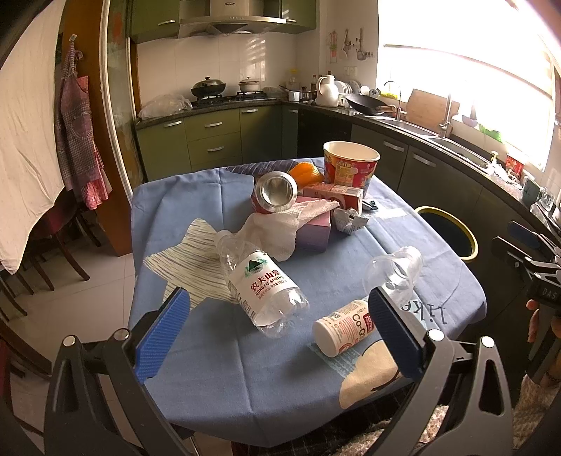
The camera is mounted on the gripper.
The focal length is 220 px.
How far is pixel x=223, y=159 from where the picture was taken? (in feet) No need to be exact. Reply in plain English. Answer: The photo places pixel x=223, y=159 at a depth of 6 feet.
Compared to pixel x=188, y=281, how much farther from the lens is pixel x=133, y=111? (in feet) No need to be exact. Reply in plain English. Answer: The depth of pixel x=133, y=111 exceeds that of pixel x=188, y=281 by 3 feet.
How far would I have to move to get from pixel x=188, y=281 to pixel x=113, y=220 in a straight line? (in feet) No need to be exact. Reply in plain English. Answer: The straight-line distance between pixel x=188, y=281 and pixel x=113, y=220 is 4 feet.
